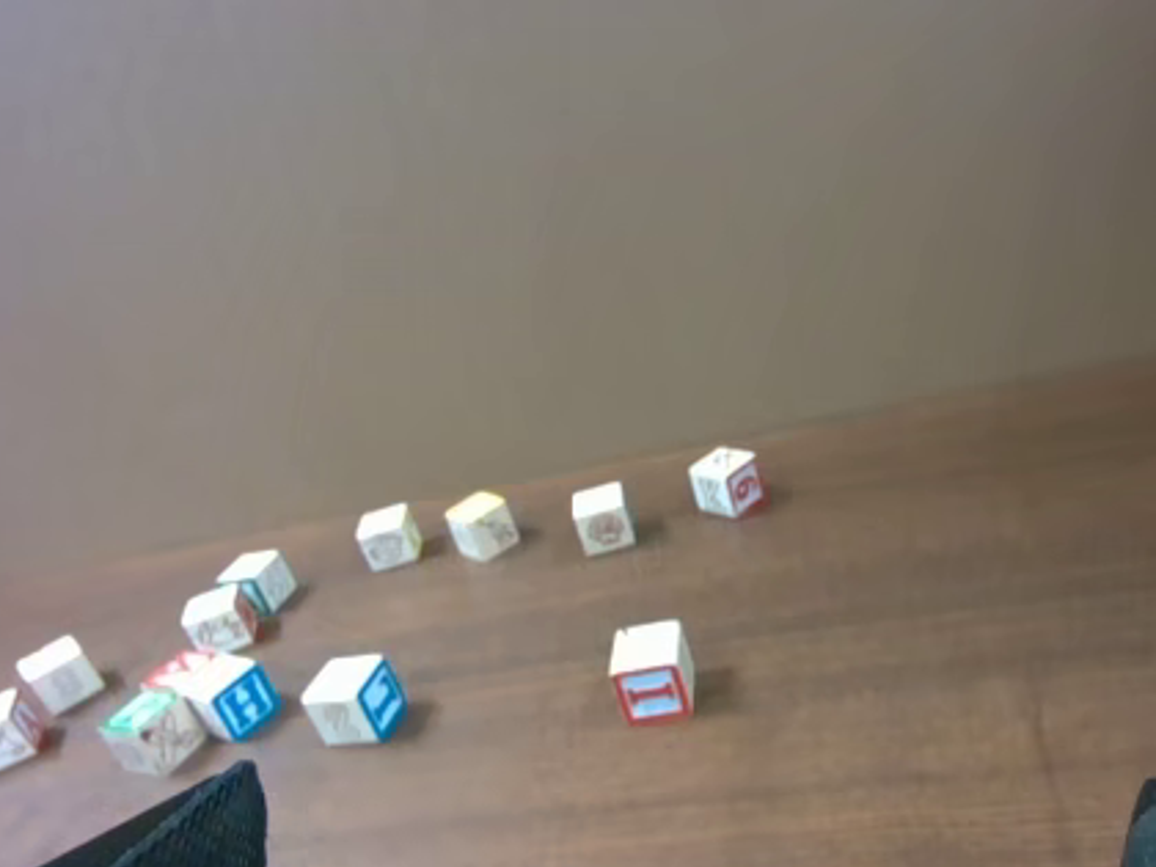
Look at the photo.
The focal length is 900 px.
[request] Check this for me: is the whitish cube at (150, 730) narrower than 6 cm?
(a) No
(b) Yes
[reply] b
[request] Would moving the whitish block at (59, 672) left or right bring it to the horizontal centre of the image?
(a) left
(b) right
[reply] b
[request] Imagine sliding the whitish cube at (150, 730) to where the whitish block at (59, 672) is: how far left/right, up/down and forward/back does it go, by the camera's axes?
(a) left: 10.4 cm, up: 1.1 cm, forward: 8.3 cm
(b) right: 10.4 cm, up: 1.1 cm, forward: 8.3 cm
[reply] a
